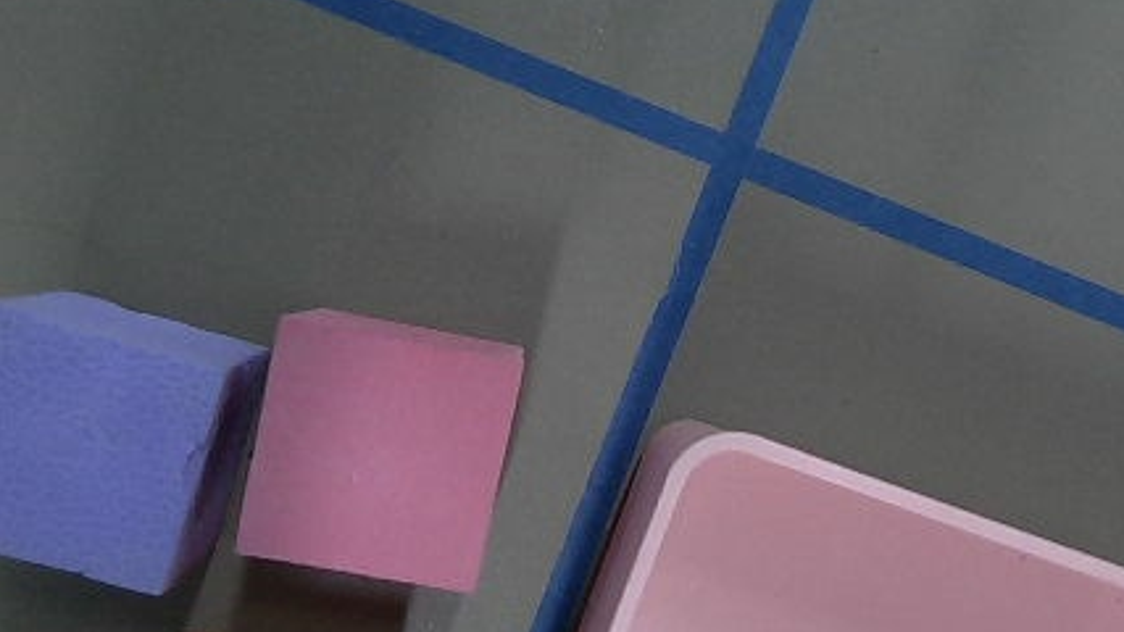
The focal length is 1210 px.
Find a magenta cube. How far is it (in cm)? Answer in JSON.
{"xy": [383, 427], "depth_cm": 29.6}
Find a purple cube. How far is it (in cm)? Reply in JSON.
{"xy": [103, 414], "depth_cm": 28.9}
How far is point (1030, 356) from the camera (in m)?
0.37
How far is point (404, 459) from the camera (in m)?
0.30
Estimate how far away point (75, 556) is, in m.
0.29
